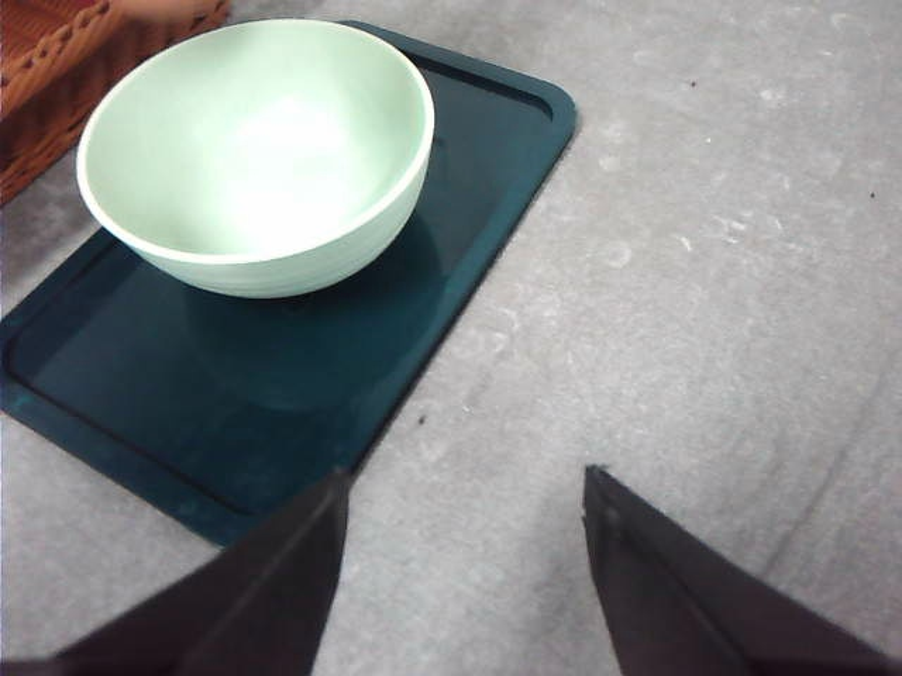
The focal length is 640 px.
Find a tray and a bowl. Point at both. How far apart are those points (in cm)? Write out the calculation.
Tray: pixel (465, 227), depth ≈ 29.0 cm
Bowl: pixel (257, 154), depth ≈ 29.3 cm
Difference across the image ≈ 10.1 cm
Depth difference = 29.3 − 29.0 = 0.3 cm
Distance = √(difference across the image² + depth difference²) = √(10.1² + 0.3²) = 10.1 cm
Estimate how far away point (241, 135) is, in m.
0.29
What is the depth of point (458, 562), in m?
0.22
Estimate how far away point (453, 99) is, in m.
0.33
